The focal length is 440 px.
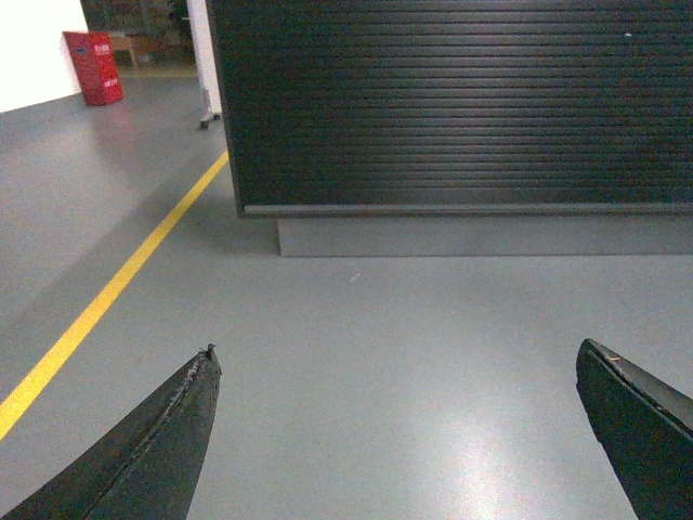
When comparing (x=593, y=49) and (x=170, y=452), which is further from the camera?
(x=593, y=49)

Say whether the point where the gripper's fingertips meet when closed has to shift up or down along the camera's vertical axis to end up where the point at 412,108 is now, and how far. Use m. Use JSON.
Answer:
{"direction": "up", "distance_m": 0.412}

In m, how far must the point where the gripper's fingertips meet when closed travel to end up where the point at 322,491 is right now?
0.674

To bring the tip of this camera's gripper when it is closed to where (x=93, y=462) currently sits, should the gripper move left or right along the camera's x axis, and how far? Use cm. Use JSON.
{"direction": "left", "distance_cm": 5.1}

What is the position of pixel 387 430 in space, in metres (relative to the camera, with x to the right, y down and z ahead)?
(0.053, 0.292, 0.779)

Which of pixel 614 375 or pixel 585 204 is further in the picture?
pixel 585 204

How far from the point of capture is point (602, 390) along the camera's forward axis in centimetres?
8.9

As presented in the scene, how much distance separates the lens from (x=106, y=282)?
3.842 ft

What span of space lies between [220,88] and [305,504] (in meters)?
0.915

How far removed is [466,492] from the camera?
686 millimetres

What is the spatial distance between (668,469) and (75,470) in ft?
0.322

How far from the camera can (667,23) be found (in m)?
0.969

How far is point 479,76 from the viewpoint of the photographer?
1025 millimetres

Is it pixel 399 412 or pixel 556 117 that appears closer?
pixel 399 412

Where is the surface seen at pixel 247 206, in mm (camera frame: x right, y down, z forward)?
(-302, -170, 1198)

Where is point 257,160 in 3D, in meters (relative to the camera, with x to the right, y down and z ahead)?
(-0.260, -0.279, 1.131)

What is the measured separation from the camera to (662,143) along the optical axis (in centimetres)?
110.3

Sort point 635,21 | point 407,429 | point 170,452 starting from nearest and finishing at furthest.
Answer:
point 170,452
point 407,429
point 635,21

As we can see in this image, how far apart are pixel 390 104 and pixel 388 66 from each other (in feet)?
0.280

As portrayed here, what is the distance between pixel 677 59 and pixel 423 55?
0.587 meters

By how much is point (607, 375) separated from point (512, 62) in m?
1.095

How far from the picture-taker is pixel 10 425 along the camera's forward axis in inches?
30.92

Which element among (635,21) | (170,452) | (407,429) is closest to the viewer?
(170,452)

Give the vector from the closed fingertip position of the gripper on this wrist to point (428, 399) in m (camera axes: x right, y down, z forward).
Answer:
(0.128, 0.230, 0.738)

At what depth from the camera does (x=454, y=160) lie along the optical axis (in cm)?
112.3

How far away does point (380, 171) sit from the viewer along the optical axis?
3.734ft

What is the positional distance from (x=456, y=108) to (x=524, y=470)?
2.641 feet
